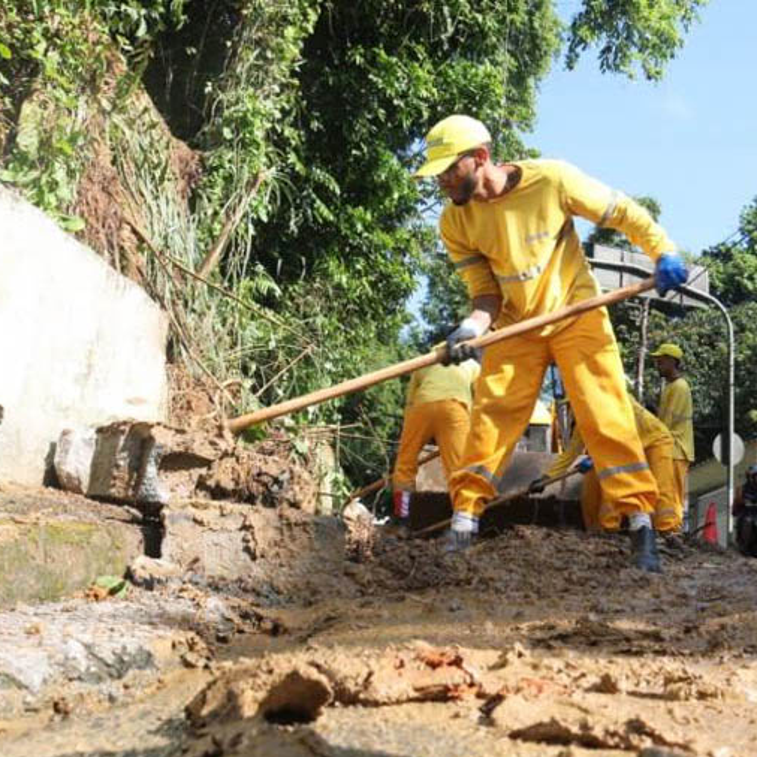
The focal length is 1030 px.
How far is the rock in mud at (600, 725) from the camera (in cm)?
183.6
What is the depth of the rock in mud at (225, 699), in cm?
193.7
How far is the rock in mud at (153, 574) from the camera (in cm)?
340.2
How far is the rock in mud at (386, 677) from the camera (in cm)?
213.9
